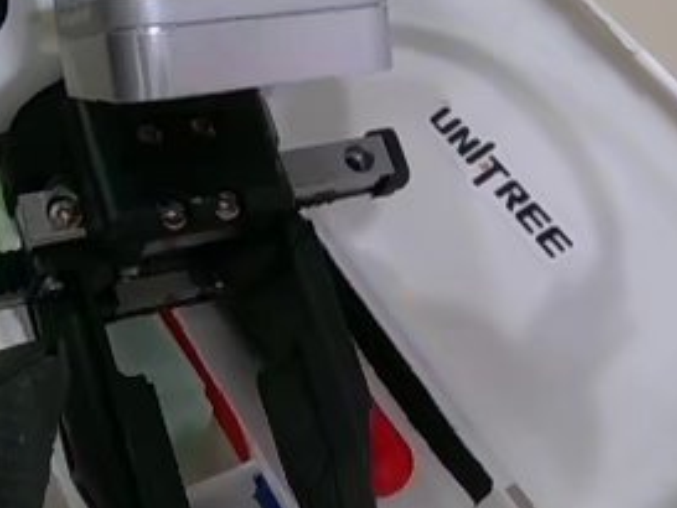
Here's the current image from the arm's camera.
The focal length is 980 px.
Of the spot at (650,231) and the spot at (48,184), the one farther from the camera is the spot at (650,231).
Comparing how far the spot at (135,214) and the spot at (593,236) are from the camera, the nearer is the spot at (135,214).
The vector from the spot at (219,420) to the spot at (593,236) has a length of 104 mm.
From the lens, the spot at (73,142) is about 168 mm away.
